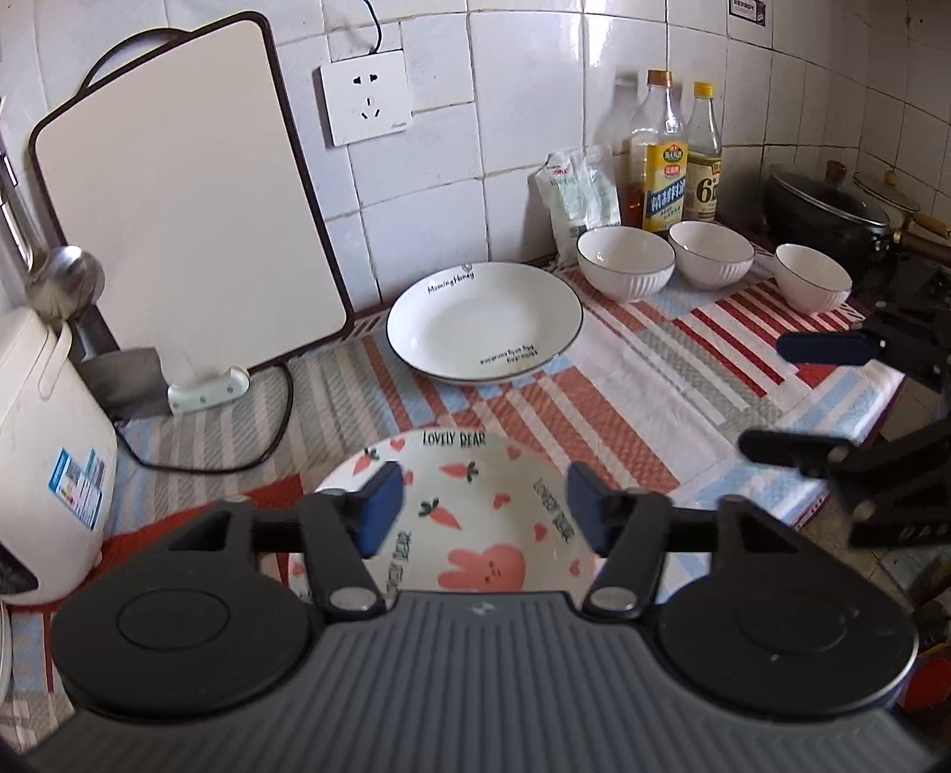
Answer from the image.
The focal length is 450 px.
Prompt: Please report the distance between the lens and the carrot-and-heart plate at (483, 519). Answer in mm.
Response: About 305 millimeters from the camera.

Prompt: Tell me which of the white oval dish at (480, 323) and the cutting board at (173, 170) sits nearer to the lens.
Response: The closer one is the cutting board.

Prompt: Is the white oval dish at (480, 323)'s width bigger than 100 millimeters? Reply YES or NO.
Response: YES

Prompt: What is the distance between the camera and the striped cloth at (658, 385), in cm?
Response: Close to 40 centimeters.

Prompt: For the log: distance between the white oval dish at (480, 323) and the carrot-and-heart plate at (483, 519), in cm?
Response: Around 23 centimeters.

